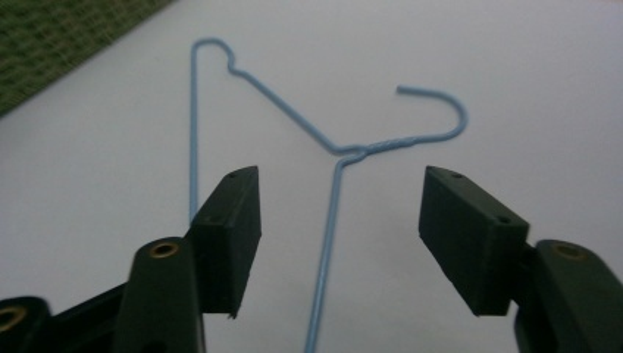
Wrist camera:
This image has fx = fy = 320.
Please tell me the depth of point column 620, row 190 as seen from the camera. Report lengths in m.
0.185 metres.
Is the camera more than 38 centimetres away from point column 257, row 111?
Nope.
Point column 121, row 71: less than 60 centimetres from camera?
Yep.
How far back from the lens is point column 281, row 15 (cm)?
34.8 centimetres.
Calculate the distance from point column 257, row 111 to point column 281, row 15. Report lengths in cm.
15.2 centimetres.
